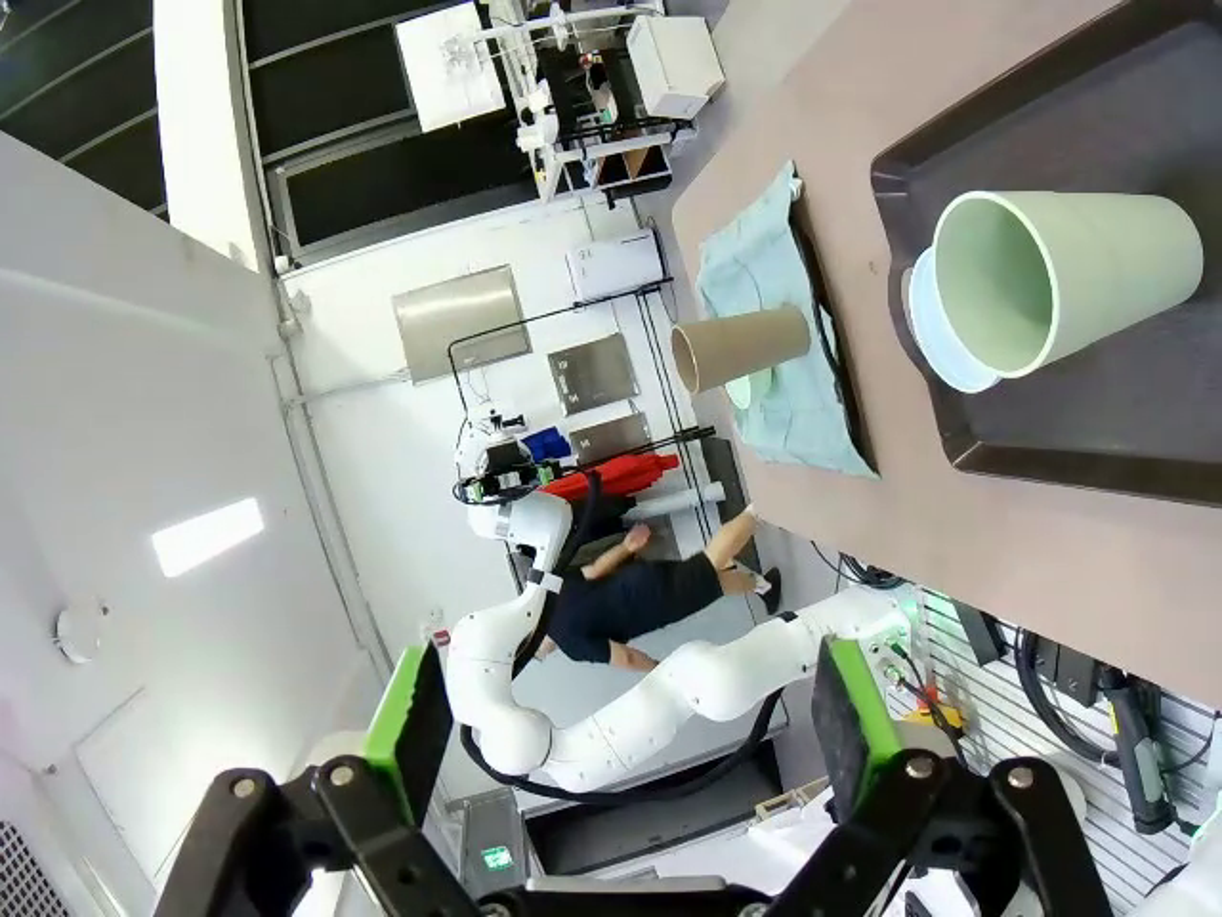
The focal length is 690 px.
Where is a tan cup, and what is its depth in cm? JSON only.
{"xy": [718, 352], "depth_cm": 79.0}
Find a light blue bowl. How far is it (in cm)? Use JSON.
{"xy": [930, 342], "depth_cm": 50.3}
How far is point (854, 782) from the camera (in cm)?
10.4
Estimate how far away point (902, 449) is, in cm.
70.0
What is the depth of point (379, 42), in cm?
385.6
